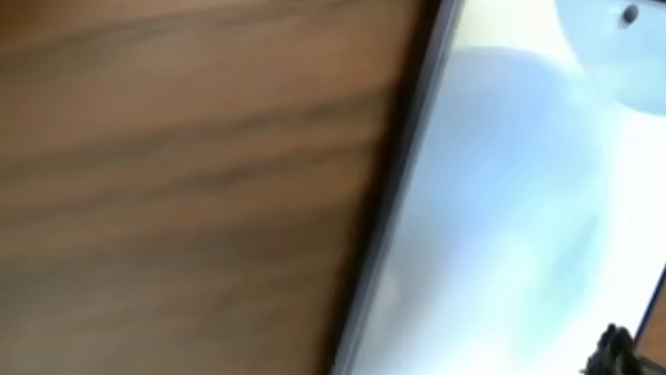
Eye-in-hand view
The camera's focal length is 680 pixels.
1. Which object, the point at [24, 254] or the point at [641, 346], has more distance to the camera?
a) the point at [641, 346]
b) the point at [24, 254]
a
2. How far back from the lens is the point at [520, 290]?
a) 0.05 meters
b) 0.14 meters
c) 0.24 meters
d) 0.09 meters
b
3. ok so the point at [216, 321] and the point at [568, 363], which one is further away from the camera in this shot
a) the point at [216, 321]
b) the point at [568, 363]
b
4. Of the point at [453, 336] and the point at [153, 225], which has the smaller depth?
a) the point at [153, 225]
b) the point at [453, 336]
a
